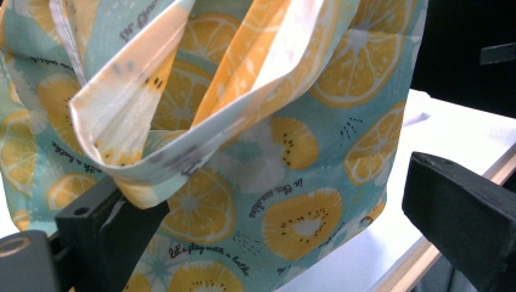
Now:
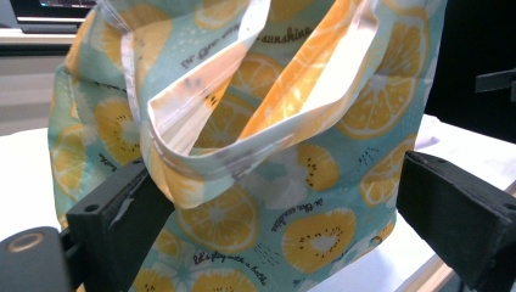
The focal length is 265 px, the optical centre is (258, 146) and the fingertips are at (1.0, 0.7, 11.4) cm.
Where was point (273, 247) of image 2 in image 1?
[252, 235]
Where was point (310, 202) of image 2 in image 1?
[289, 183]
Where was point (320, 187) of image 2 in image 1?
[299, 166]
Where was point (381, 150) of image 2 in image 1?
[365, 120]
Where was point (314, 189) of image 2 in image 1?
[292, 168]
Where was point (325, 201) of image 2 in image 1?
[305, 181]
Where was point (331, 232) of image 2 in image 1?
[315, 215]
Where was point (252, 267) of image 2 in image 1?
[233, 257]
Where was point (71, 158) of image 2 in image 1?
[20, 150]
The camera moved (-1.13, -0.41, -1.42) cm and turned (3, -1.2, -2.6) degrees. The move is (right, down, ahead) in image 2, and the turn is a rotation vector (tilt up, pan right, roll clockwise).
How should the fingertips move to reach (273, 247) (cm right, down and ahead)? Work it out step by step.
In image 1: (252, 235)
Lens distortion: small
Without the rotation = (252, 235) rotated by (-3, 1.2, 2.6) degrees = (253, 250)
Disparity in x = 253 − 273 = -20 px
Pixels from centre = 253 − 258 = -5 px
Depth = (focal length × move right − pixels from centre × move ahead) / disparity = (265 × (-1.13) − (-5) × (-1.42)) / (-20) = (-299.45 − 7.1) / (-20) = -306.55 / (-20) = 15.3 cm
Right of the camera = (x − centre x) × depth / focal length = (273 − 258) × 15.3 / 265 = 0.9 cm
Down from the camera = (y − centre y) × depth / focal length = (247 − 146) × 15.3 / 265 = 5.8 cm
Offset = (right, down, depth) − fingertips = (0.9, 5.8, 15.3) − (1.0, 0.7, 11.4) = (-0.1, 5.1, 3.9) cm
Is that point where the fingertips would close? no
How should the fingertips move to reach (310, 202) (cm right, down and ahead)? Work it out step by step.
In image 1: (289, 183)
Lens distortion: small
Without the rotation = (289, 183) rotated by (-3, 1.2, 2.6) degrees = (293, 199)
Disparity in x = 293 − 310 = -17 px
Pixels from centre = 293 − 258 = 35 px
Depth = (focal length × move right − pixels from centre × move ahead) / disparity = (265 × (-1.13) − 35 × (-1.42)) / (-17) = (-299.45 − (-49.7)) / (-17) = -249.75 / (-17) = 14.7 cm
Right of the camera = (x − centre x) × depth / focal length = (310 − 258) × 14.7 / 265 = 2.9 cm
Down from the camera = (y − centre y) × depth / focal length = (202 − 146) × 14.7 / 265 = 3.1 cm
Offset = (right, down, depth) − fingertips = (2.9, 3.1, 14.7) − (1.0, 0.7, 11.4) = (1.9, 2.4, 3.3) cm
Is that point where the fingertips would close? no
